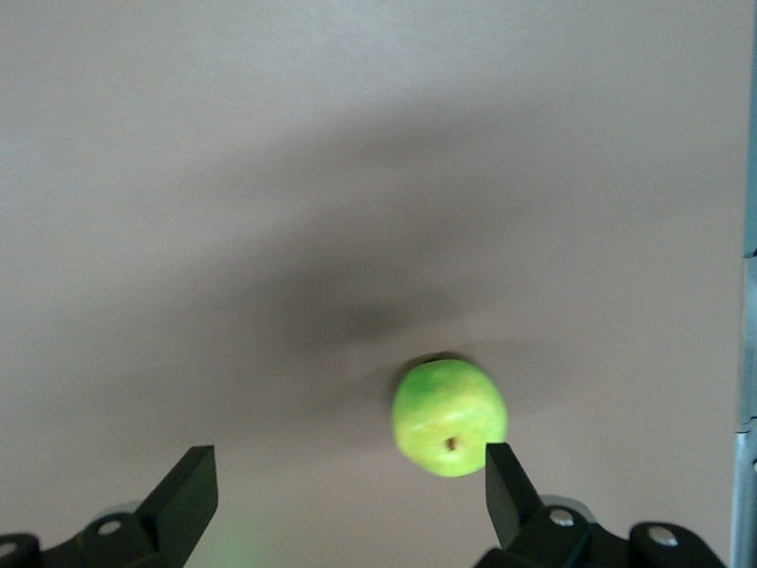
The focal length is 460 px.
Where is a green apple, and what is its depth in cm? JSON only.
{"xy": [447, 408], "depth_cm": 31.2}
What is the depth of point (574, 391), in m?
0.377
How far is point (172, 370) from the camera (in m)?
0.367
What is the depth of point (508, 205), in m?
0.312
